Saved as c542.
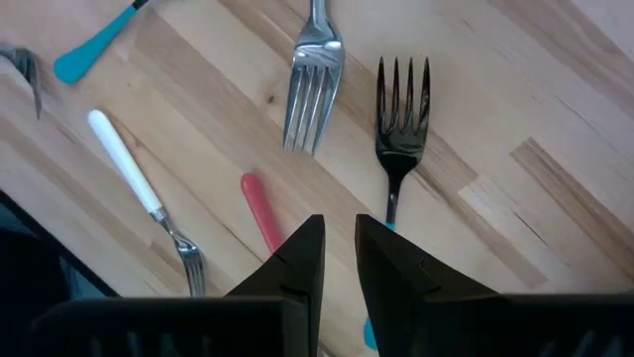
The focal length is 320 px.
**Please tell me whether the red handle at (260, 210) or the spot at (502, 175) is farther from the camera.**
The red handle at (260, 210) lies farther out.

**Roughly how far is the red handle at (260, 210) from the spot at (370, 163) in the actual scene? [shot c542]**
7.9 centimetres or so.

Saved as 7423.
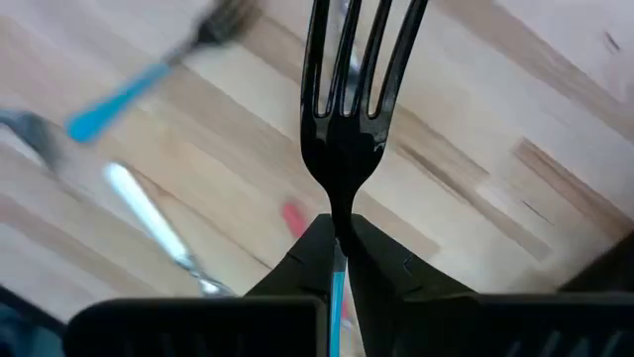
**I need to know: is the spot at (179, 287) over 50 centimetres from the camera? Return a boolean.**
False

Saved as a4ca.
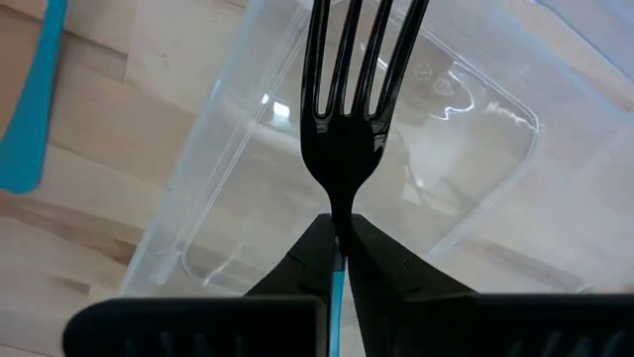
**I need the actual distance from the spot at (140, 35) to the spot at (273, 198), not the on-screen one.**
It's about 9.1 centimetres.

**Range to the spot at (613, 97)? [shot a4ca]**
I'd estimate 13.7 centimetres.

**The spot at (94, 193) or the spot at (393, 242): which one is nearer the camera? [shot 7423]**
The spot at (393, 242) is nearer the lens.

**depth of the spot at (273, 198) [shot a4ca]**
That's 16.3 centimetres.

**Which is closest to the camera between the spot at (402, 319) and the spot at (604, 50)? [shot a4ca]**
Closer: the spot at (402, 319)

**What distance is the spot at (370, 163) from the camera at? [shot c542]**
Around 17.7 centimetres.

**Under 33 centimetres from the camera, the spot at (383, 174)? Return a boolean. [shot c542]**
True

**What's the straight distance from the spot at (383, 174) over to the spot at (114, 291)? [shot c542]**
That's roughly 30.8 centimetres.

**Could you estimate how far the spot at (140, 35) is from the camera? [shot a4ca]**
About 13.0 centimetres.

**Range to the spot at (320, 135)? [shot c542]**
Its depth is about 17.9 centimetres.

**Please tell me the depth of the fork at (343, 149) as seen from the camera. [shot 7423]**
Depth: 9.3 centimetres.

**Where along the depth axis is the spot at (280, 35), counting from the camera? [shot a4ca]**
Depth: 12.9 centimetres.

